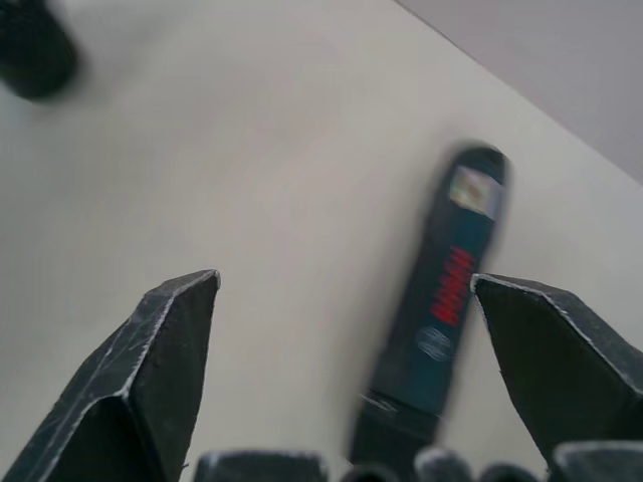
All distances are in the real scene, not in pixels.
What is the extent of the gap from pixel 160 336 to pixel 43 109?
0.21m

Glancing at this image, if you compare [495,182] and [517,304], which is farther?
[495,182]

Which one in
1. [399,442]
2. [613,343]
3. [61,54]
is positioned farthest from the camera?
[61,54]

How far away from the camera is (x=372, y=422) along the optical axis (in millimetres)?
165

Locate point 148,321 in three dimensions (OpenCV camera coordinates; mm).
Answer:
(-30, 15, 68)

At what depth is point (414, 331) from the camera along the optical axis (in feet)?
0.57

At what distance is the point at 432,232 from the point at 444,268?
0.068 ft

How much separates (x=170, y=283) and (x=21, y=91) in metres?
0.19

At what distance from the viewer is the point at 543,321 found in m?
0.07

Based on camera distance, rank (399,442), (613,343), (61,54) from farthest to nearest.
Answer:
(61,54)
(399,442)
(613,343)

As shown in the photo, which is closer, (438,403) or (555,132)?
(438,403)

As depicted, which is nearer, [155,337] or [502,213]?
[155,337]

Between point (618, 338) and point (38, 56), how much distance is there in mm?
254

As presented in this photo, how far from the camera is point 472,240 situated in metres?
0.19

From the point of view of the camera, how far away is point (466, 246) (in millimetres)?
187

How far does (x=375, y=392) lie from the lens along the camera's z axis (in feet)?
0.56

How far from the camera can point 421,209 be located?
21.7 centimetres

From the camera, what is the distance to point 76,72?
0.716 feet

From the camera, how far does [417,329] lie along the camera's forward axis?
0.17 metres

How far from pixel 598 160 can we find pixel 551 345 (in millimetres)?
219

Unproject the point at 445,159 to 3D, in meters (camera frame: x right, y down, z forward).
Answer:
(0.071, -0.045, 0.226)

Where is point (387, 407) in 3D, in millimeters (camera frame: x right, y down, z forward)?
(27, 72, 165)

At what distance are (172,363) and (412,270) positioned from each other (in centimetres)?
14.1
